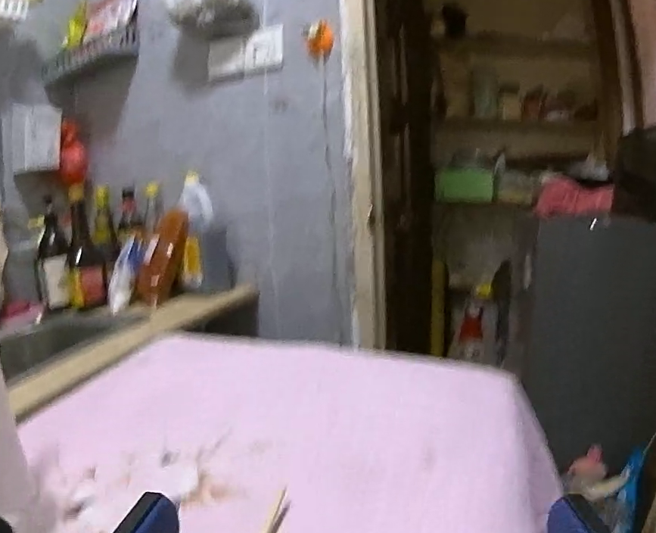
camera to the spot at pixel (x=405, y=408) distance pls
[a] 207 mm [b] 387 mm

b

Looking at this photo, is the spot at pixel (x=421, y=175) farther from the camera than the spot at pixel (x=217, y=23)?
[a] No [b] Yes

b

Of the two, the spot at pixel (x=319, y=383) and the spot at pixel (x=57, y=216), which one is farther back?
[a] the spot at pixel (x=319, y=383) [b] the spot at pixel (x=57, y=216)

b

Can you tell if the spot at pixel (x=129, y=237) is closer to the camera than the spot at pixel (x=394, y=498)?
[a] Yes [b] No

b

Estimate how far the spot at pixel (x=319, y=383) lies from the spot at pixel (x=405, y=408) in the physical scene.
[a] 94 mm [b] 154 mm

a

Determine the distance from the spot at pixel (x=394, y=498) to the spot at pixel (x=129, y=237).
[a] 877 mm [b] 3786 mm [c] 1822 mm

a

